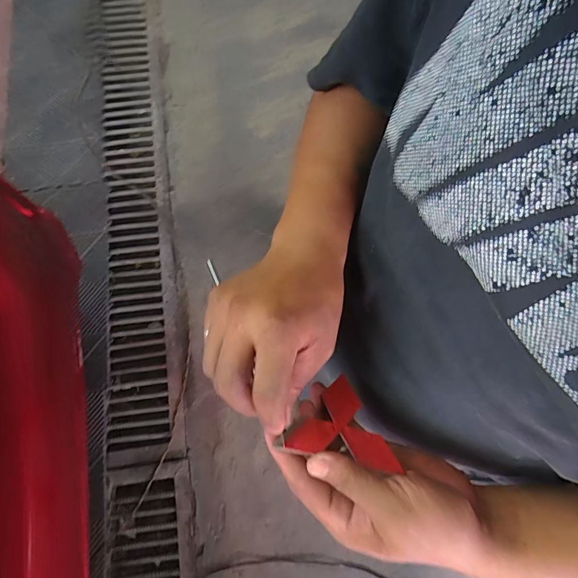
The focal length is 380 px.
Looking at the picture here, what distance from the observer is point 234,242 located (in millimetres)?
1542

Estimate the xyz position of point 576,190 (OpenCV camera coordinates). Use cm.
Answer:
(13.4, -4.6, 17.7)

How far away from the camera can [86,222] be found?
60.41 inches

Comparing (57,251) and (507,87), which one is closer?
(507,87)

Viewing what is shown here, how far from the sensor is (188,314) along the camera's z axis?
140.2cm

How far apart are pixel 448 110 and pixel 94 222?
1.604 metres

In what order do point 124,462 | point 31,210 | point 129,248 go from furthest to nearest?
point 129,248
point 124,462
point 31,210

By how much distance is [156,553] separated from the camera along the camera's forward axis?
1.240 m

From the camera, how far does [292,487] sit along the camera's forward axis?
27.3 centimetres

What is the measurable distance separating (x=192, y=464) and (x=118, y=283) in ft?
2.404

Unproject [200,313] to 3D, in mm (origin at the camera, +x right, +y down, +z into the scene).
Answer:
(-326, 89, 1401)

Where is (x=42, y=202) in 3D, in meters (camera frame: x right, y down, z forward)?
(-0.986, -0.348, 1.525)

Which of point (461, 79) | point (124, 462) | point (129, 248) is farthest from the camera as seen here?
point (129, 248)

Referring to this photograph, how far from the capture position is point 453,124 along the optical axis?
0.707 feet

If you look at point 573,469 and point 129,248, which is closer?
point 573,469

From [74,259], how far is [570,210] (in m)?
1.239

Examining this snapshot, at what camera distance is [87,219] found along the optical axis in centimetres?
153.9

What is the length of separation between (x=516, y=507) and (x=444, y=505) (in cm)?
7.3

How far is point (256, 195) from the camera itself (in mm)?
1543

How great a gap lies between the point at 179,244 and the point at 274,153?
0.583 m

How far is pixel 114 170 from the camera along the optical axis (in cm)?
163.7

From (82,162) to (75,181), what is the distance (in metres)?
0.106

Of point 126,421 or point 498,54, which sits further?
point 126,421
